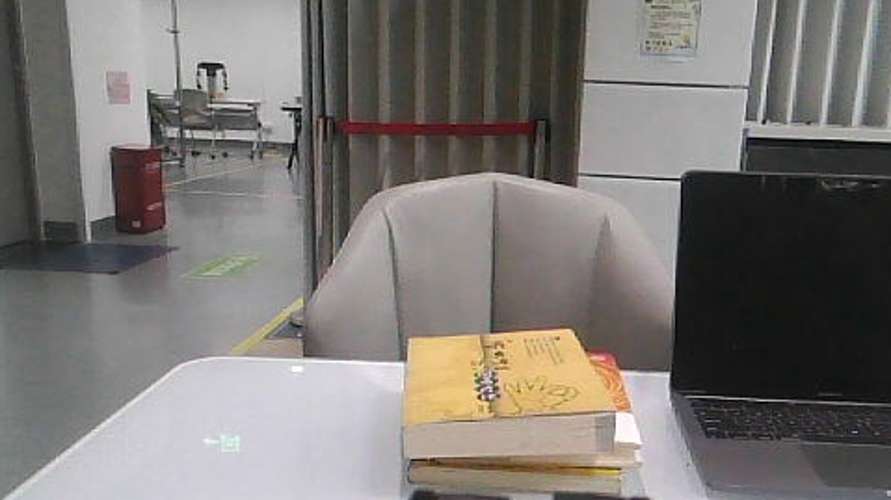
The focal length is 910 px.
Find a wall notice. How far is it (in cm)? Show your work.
Pixel: (672, 15)
Edges: (643, 13), (700, 17)
Span in pixels = sqrt((700 - 643)^2 + (17 - 13)^2) = 57 px
True span ≈ 18.9 cm
Depth = focal length * true span / span in pixels = 910 * 18.9 / 57 = 301.7 cm
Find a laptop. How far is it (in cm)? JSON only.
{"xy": [858, 341], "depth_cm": 83.5}
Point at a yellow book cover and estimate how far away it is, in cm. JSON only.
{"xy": [503, 378], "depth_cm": 68.9}
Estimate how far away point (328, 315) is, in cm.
107.9
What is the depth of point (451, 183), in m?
1.21
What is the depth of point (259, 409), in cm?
79.4
